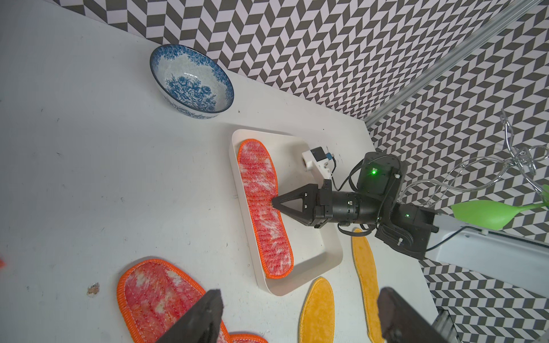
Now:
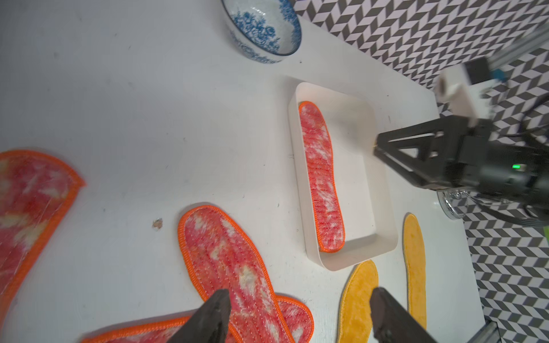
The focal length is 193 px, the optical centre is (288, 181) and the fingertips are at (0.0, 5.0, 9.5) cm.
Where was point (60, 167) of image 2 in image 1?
out of view
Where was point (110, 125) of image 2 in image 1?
[36, 197]
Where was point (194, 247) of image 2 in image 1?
[136, 305]
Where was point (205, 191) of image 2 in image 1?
[146, 245]
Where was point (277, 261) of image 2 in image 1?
[230, 300]
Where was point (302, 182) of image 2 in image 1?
[246, 217]
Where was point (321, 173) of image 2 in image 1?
[264, 204]
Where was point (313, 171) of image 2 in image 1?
[255, 203]
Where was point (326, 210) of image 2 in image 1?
[270, 238]
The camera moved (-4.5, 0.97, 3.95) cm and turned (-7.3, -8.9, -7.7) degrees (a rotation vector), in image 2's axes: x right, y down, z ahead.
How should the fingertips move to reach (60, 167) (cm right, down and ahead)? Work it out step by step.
Same point in image 1: out of view, so can't triangulate
Estimated depth ≈ 18.3 cm
Right of the camera ≈ -21.8 cm
Down from the camera ≈ -1.3 cm
From the fingertips = (right, down, depth) - fingertips = (-21.8, -1.3, 18.3) - (0.0, 5.0, 9.5) = (-21.8, -6.3, 8.8) cm
Between the fingers? no
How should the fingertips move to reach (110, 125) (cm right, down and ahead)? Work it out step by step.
Same point in image 1: (36, 197)
Lens distortion: small, but non-square pixels can throw off triangulation
Estimated depth ≈ 21.3 cm
Right of the camera ≈ -19.8 cm
Down from the camera ≈ -5.9 cm
From the fingertips = (right, down, depth) - fingertips = (-19.8, -5.9, 21.3) - (0.0, 5.0, 9.5) = (-19.8, -10.9, 11.8) cm
Between the fingers? no
